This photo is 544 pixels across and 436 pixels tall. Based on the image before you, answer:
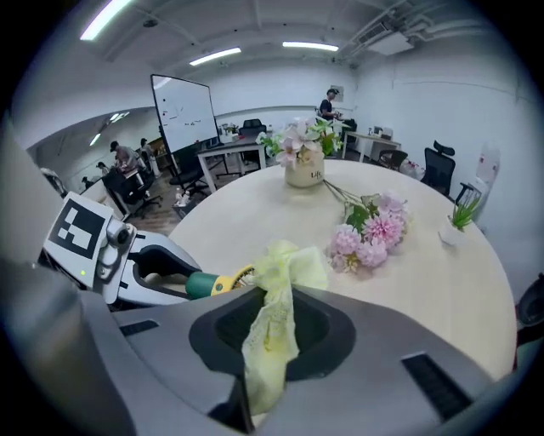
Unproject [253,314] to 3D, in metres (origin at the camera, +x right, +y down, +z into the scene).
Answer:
(-0.016, 0.073, 0.088)

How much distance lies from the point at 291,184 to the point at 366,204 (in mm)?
244

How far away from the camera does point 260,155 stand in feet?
4.264

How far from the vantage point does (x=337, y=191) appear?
0.343 m

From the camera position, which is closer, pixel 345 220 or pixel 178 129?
pixel 345 220

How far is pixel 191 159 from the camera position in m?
1.532

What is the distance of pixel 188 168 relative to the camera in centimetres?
152.9

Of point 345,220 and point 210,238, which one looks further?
point 210,238

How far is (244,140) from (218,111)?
3508 mm

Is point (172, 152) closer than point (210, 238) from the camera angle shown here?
No

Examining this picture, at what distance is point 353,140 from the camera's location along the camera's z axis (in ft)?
11.056

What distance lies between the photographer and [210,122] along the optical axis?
5.738 ft

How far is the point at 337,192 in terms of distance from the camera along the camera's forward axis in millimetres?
337

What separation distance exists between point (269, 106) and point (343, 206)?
4672 millimetres

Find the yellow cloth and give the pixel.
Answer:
(285, 269)

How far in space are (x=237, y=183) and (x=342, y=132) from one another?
5.004 metres

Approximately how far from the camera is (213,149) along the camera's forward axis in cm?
126.4

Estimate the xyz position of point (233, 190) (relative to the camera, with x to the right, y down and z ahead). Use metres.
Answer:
(-0.138, -0.105, 0.412)
